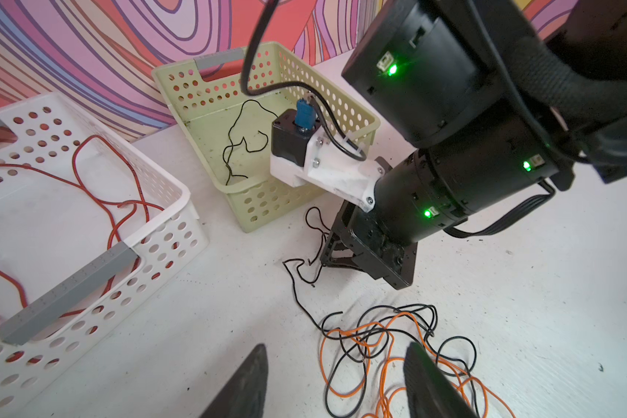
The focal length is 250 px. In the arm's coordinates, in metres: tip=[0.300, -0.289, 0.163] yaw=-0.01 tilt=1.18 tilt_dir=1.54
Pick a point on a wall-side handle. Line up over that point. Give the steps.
Wall-side handle: at (45, 309)
Where the gripper would land: (327, 407)
Gap right in the picture: about -0.193 m
Gap up in the picture: about 0.044 m
Picture right, in the arm's axes = (cos(yaw), sin(yaw)) = (cos(-0.01), sin(-0.01)) = (1.000, -0.010)
Picture up, in the arm's axes = (-sin(yaw), cos(yaw)) = (0.010, 1.000)
Move = gap right * picture right + gap up * picture up = -0.193 * (1.000, -0.010) + 0.044 * (0.010, 1.000) = (-0.193, 0.046) m
New position = tip + move = (0.300, -0.289) + (-0.193, 0.046) = (0.107, -0.243) m
Length of the move = sqrt((-0.193)^2 + 0.046^2) = 0.198 m
Lined up before the move (within 0.02 m)? 0.198 >= 0.02, so no
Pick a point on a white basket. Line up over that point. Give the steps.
White basket: at (45, 229)
Where the gripper would land: (327, 407)
Gap right in the picture: about -0.339 m
Gap up in the picture: about 0.163 m
Picture right, in the arm's axes = (cos(yaw), sin(yaw)) = (cos(-0.01), sin(-0.01)) = (1.000, -0.010)
Picture up, in the arm's axes = (-sin(yaw), cos(yaw)) = (0.010, 1.000)
Move = gap right * picture right + gap up * picture up = -0.339 * (1.000, -0.010) + 0.163 * (0.010, 1.000) = (-0.337, 0.166) m
New position = tip + move = (0.300, -0.289) + (-0.337, 0.166) = (-0.037, -0.123) m
Length of the move = sqrt((-0.337)^2 + 0.166^2) = 0.376 m
Lined up before the move (within 0.02 m)? 0.376 >= 0.02, so no
